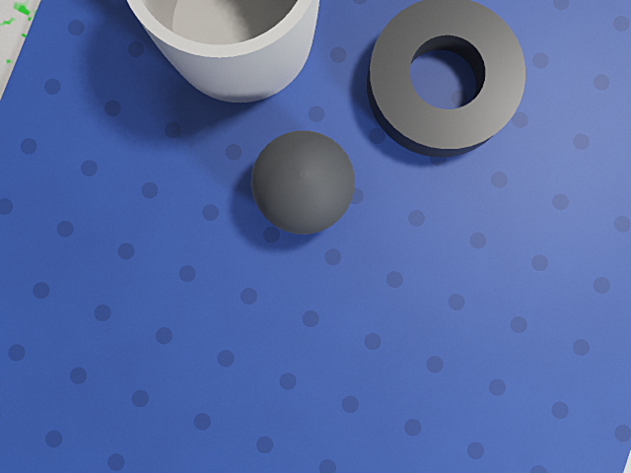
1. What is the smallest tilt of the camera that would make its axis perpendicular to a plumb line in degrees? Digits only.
86
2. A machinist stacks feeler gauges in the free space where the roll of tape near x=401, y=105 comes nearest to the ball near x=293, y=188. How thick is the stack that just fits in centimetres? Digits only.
2.3
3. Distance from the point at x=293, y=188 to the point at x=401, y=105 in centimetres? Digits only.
6.3
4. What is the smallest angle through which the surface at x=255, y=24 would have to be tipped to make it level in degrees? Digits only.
0
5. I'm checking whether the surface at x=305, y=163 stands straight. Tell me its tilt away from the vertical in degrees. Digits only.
79
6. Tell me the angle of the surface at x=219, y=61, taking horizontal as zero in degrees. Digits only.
89
